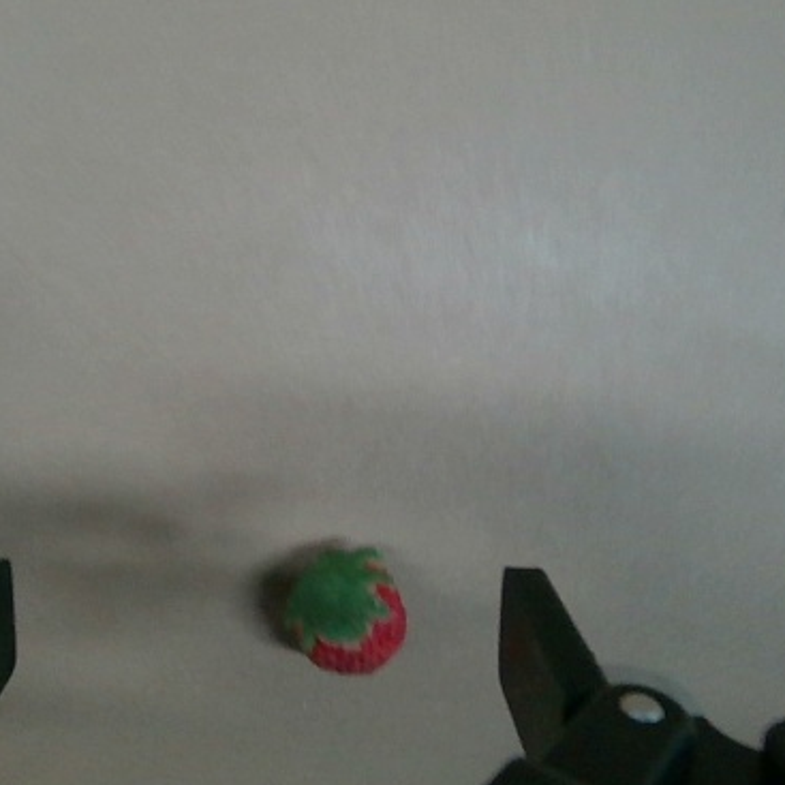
Is the pointing axis of your fingers within 0.05 meters of the strawberry? (yes/no)
Answer:
Yes.
How far in front of the end effector tip, along its axis, is the strawberry?
Answer:
0.048 meters or so.
